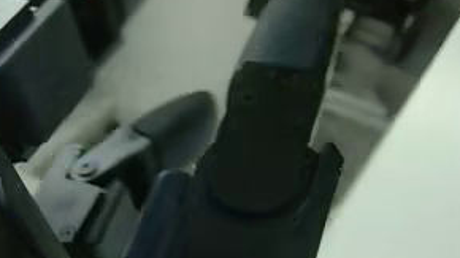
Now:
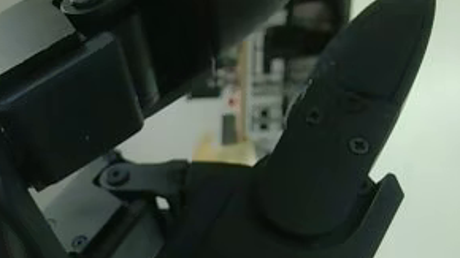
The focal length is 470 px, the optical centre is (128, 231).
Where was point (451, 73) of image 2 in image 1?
out of view
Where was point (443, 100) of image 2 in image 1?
out of view
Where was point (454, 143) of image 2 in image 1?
out of view
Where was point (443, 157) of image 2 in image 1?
out of view
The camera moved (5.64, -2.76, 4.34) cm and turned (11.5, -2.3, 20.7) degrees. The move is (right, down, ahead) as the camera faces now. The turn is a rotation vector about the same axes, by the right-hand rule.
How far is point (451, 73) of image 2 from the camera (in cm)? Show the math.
Same point in image 1: out of view, so can't triangulate
Depth ≈ 30.2 cm
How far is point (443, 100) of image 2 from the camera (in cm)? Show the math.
Same point in image 1: out of view, so can't triangulate
Depth ≈ 31.4 cm
